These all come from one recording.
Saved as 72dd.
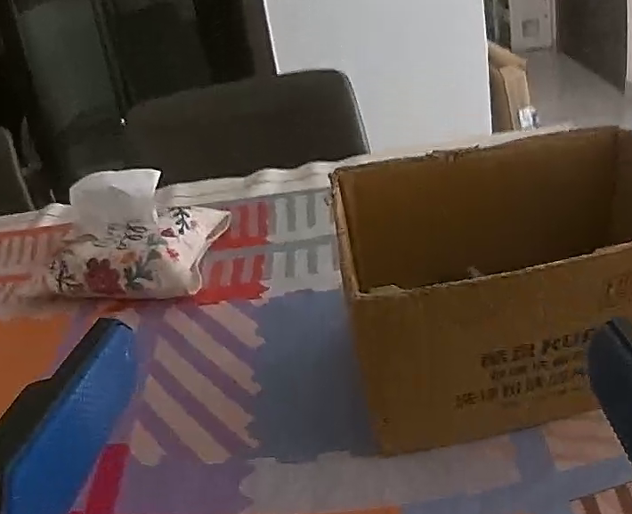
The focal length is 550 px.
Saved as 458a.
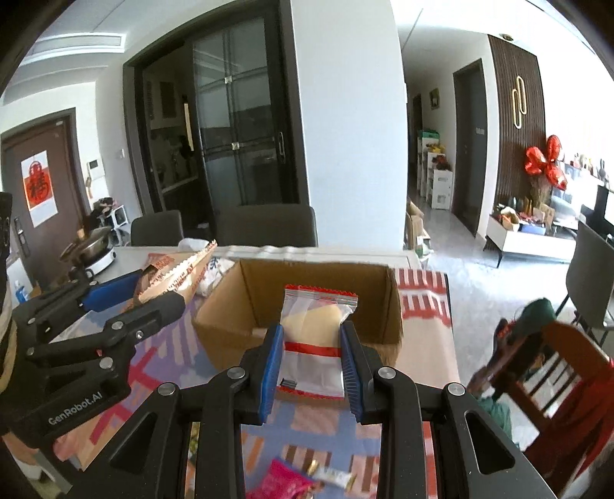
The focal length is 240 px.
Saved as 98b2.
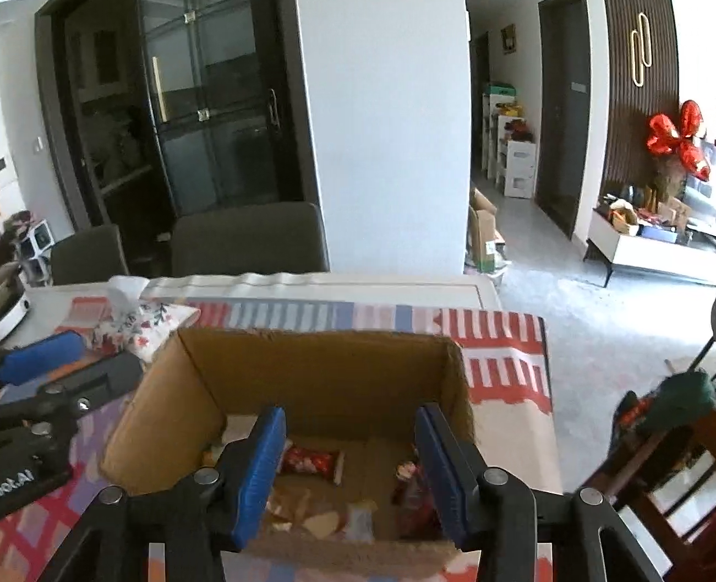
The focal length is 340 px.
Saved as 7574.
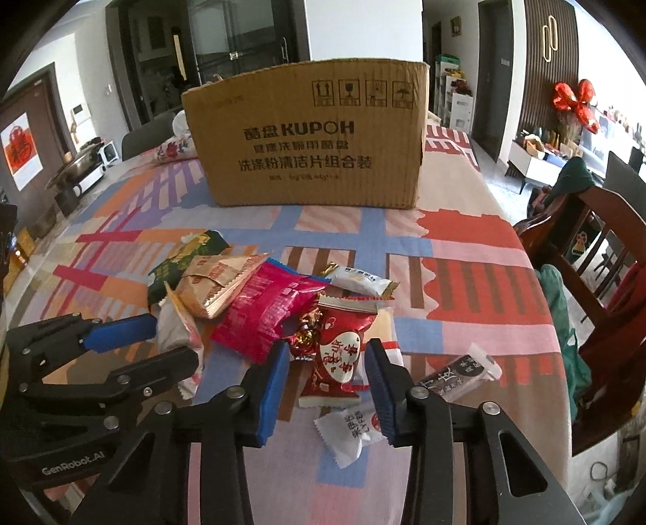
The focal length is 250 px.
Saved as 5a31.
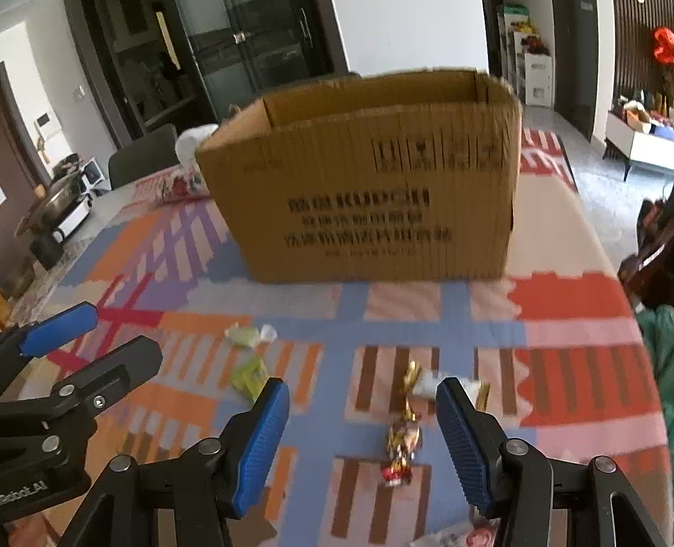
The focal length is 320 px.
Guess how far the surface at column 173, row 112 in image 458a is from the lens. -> 211.8cm
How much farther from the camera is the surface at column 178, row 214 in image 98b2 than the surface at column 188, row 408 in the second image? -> 149.2cm
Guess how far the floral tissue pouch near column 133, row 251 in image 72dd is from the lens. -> 53.9cm
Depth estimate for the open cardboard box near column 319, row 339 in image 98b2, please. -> 25.0cm
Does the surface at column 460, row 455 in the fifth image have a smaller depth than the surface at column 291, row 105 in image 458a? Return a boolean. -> true
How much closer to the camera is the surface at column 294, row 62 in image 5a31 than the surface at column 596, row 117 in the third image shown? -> 35.6cm
